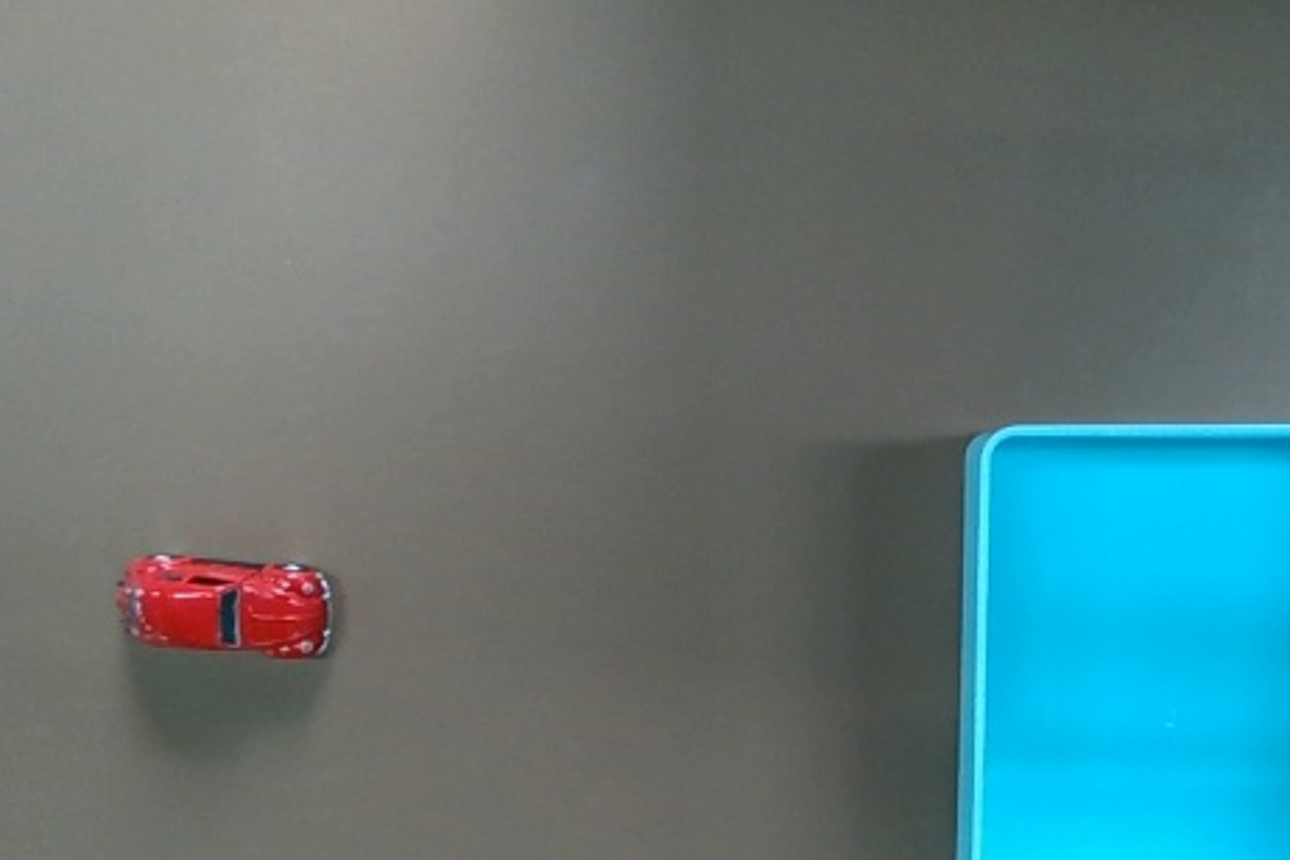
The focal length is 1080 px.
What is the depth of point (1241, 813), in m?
0.584
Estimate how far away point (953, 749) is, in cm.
57.2
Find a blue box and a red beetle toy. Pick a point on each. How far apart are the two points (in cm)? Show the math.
Blue box: pixel (1249, 638), depth: about 57.0 cm
Red beetle toy: pixel (174, 601), depth: about 53.5 cm
Gap across the image: about 55.0 cm
Depth gap = 57.0 - 53.5 = 3.5 cm
Straight-line distance = sqrt(gap across the image^2 + depth gap^2) = sqrt(55.0^2 + 3.5^2) = 55.1 cm
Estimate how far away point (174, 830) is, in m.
0.586
